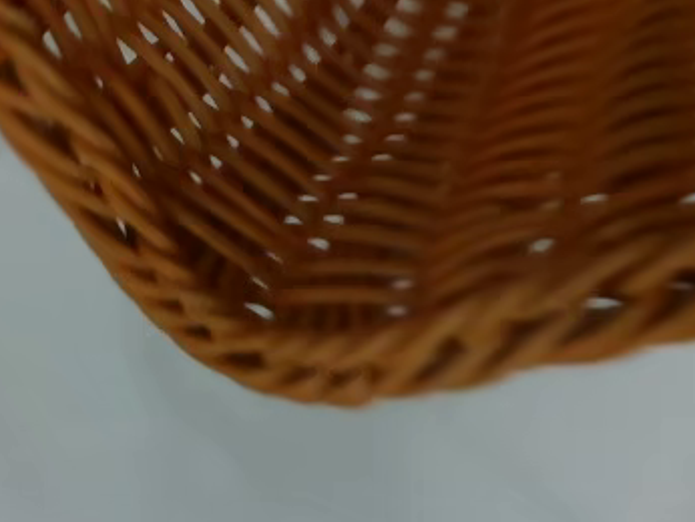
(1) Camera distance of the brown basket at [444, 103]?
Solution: About 227 mm from the camera.
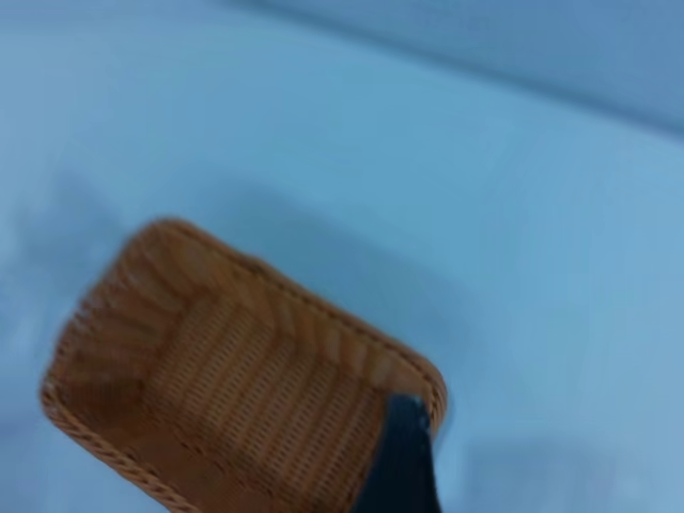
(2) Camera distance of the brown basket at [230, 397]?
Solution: About 617 mm from the camera.
